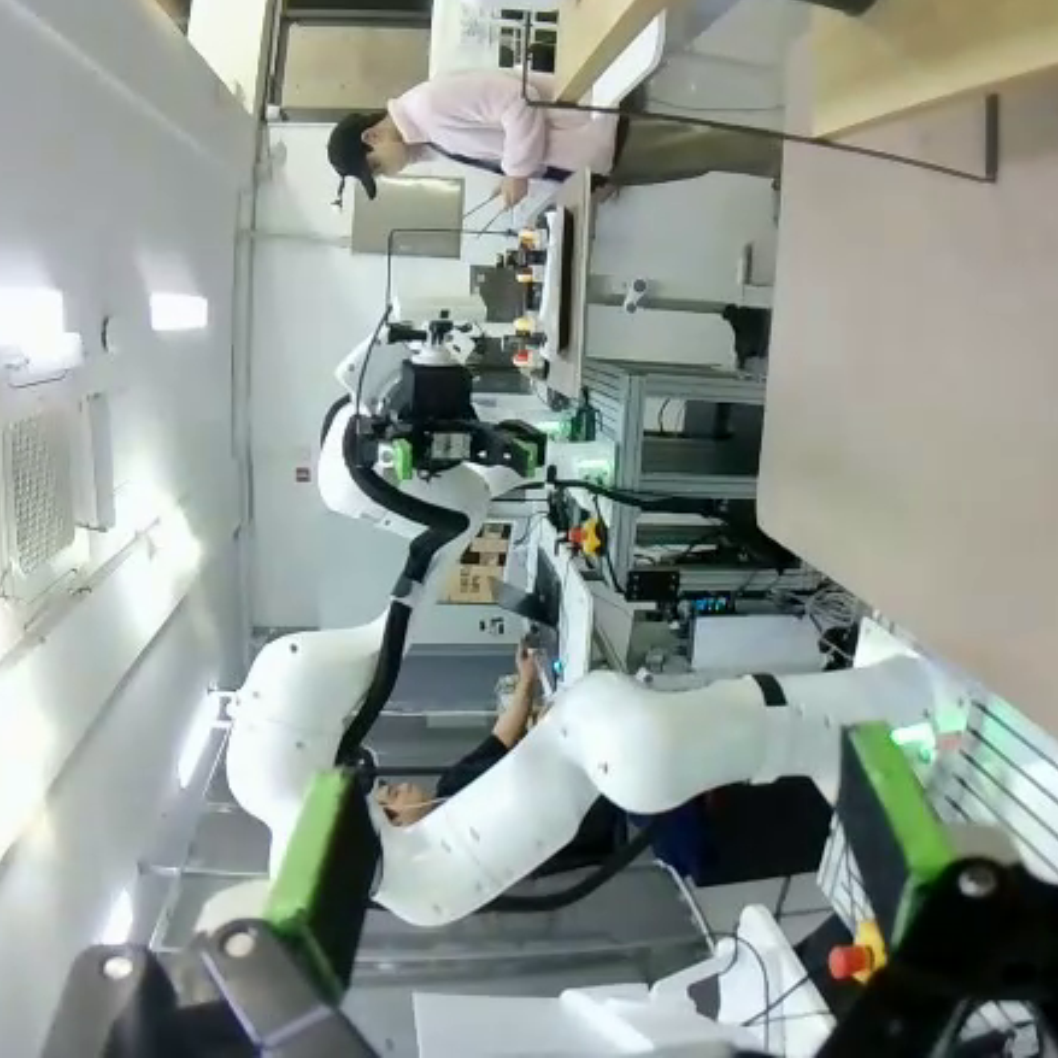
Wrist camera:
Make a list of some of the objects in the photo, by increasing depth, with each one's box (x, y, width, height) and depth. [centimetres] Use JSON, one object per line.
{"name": "small red object", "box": [829, 945, 46, 36], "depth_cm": 86.4}
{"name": "metal shelf", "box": [583, 359, 239, 234], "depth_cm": 234.2}
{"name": "white electronic device", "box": [689, 615, 138, 62], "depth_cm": 250.5}
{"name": "ceiling light", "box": [149, 292, 61, 41], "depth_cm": 386.8}

